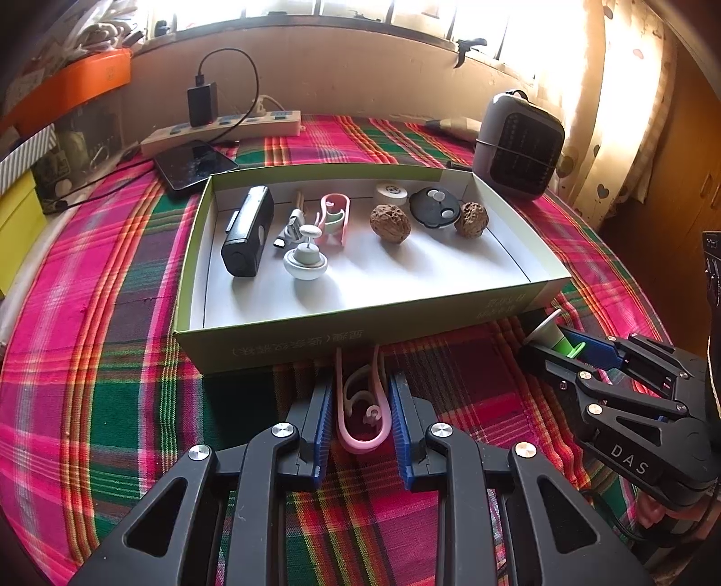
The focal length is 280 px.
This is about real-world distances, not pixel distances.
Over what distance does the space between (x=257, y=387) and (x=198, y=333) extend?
4.2 centimetres

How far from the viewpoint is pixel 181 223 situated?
18.7 centimetres

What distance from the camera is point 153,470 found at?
0.084m

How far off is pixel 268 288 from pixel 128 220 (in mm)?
180

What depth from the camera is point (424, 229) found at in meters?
0.217

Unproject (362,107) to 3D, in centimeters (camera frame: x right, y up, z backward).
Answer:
(0.5, 40.9, -46.5)

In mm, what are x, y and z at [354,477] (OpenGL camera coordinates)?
(-2, -73, -102)

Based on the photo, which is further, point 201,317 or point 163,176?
point 163,176

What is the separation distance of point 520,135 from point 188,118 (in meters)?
0.567

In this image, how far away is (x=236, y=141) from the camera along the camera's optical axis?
309 millimetres

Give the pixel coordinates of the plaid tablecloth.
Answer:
[113, 383]

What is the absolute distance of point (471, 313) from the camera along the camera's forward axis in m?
0.146

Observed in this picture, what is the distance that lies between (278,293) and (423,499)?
0.131 m

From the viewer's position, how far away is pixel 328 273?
0.559 feet

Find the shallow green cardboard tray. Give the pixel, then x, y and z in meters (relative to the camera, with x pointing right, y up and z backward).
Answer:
(253, 356), at (-0.047, -0.022, -0.115)

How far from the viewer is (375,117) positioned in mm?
489

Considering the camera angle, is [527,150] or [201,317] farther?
[527,150]

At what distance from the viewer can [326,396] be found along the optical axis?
3.90 inches

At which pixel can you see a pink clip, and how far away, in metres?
(361, 433), 0.114 metres

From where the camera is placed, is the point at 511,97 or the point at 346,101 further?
the point at 346,101
